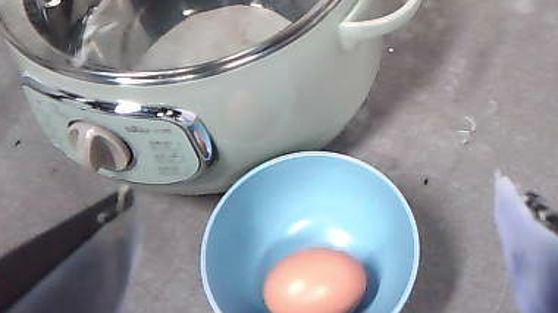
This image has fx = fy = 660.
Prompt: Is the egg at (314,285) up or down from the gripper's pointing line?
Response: To aim directly at the egg at (314,285), the end effector must shift, in its own frame, down.

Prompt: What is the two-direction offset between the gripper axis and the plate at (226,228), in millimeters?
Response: It's 56 millimeters to the left and 151 millimeters down in the gripper's frame.

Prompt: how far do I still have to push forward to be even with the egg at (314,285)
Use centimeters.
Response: The egg at (314,285) is 18.5 centimeters ahead.

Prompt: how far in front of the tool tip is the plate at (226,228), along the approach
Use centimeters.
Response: Looks like 21.5 centimeters.

